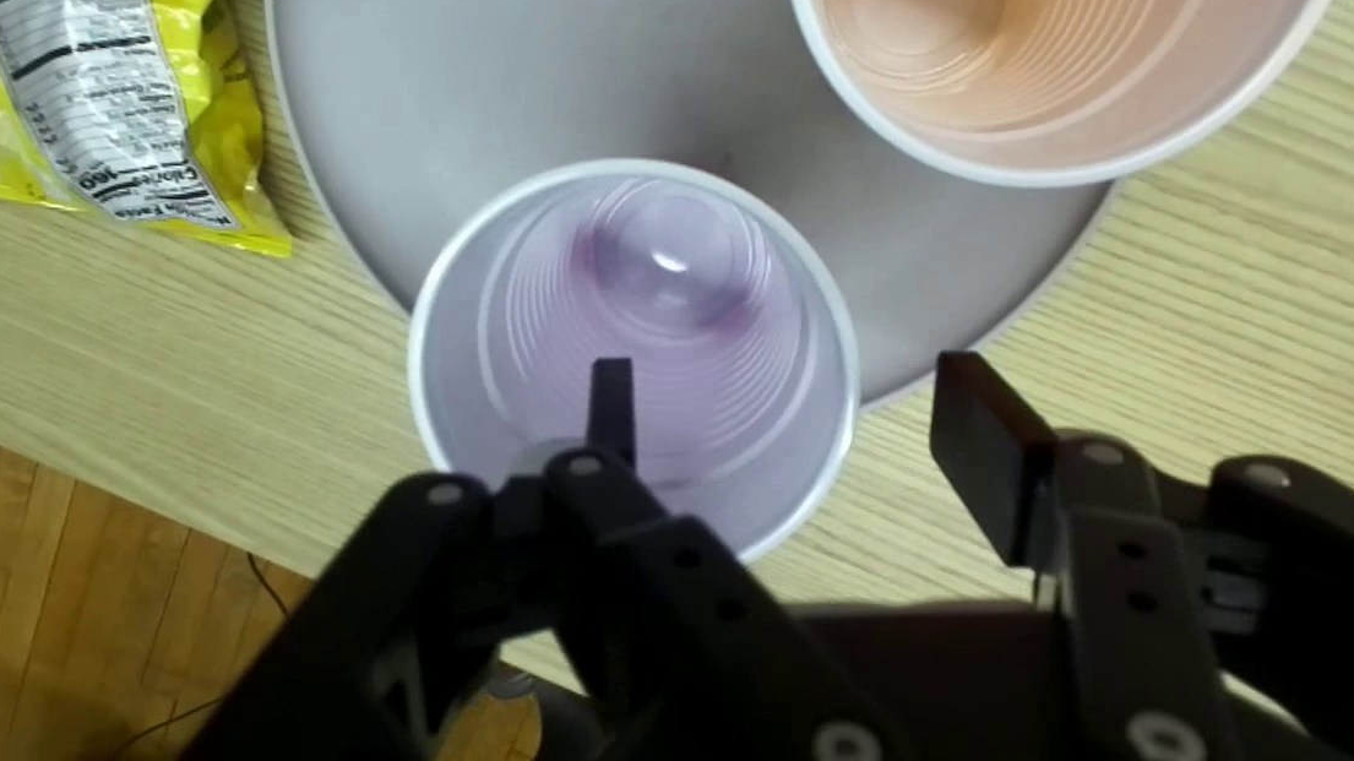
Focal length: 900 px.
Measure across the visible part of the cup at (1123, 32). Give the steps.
Actual size ≈ 8.6 cm
Edge pixels: (803, 32), (1310, 32)
Size in pixels = 1310 - 803 = 507 px
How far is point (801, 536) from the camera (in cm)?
31.9
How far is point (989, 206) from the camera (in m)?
0.28
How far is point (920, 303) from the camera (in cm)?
28.4
